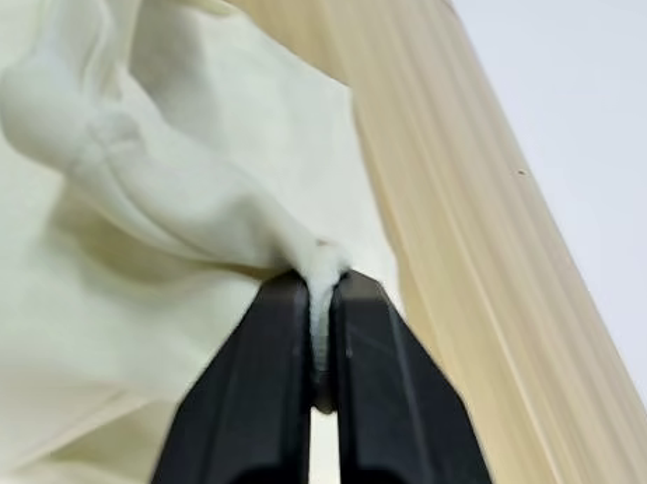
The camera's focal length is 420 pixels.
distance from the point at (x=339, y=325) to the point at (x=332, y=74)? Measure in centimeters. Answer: 33.6
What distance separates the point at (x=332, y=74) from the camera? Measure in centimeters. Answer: 36.7
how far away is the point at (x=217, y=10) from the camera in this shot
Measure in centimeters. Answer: 28.1
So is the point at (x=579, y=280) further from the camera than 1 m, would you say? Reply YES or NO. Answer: NO
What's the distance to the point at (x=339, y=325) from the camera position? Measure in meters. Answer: 0.070
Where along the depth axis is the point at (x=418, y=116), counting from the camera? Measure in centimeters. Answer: 45.8
